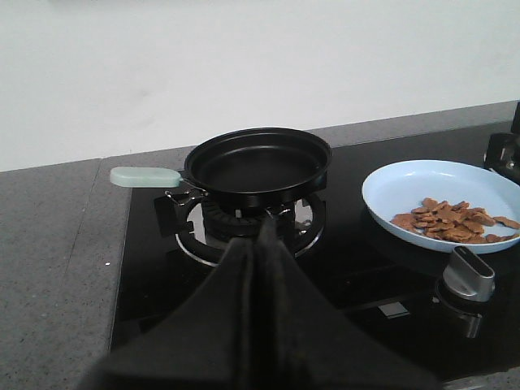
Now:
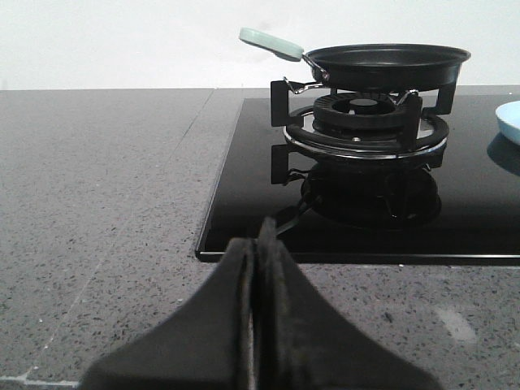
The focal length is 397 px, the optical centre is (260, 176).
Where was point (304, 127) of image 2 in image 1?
[195, 232]
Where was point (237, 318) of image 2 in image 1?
on the gripper
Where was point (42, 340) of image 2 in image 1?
out of view
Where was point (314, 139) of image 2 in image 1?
[206, 252]
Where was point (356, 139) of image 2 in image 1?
hidden
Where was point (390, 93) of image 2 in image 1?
[267, 207]
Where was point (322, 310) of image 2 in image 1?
on the gripper
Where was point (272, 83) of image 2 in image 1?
[155, 201]
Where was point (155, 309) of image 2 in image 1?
out of view
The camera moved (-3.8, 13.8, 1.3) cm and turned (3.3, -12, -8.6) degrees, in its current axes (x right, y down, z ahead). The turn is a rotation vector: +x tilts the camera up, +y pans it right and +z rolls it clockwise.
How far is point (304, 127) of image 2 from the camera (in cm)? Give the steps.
In image 1: (195, 232)
Lens distortion: small
Corrected for the turn = (195, 232) rotated by (-3.3, 12, 8.6) degrees = (269, 250)
Shift in y = 250 - 127 = 123 px
Pixels from centre = 250 - 176 = 74 px
Depth = (focal length × move down - pixels from centre × move ahead) / shift = (397 × 13.8 - 74 × 1.3) / 123 = (5478.6 - 96.2) / 123 = 5382.4 / 123 = 43.8 cm
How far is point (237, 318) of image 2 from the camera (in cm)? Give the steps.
In image 1: it moves with the camera, so can't triangulate
Depth ≈ 7.5 cm
